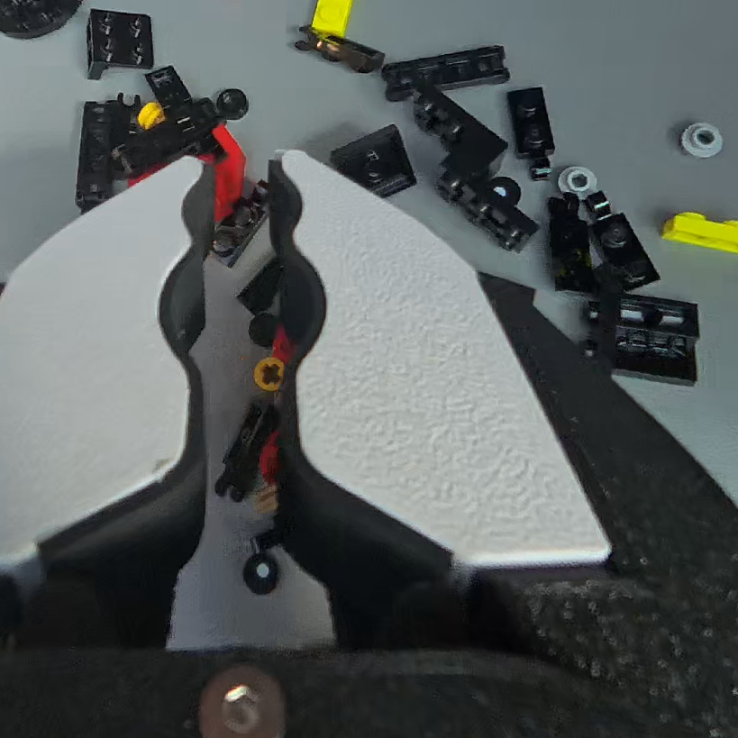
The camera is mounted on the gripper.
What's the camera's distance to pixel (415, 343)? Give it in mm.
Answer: about 88 millimetres
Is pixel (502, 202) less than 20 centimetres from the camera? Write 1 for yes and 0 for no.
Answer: 1
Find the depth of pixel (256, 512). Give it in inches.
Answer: about 6.5 inches
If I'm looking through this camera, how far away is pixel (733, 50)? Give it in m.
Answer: about 0.169 metres
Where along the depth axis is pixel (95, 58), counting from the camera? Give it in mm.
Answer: about 165 millimetres
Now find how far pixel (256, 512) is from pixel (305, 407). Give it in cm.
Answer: about 9.3 centimetres
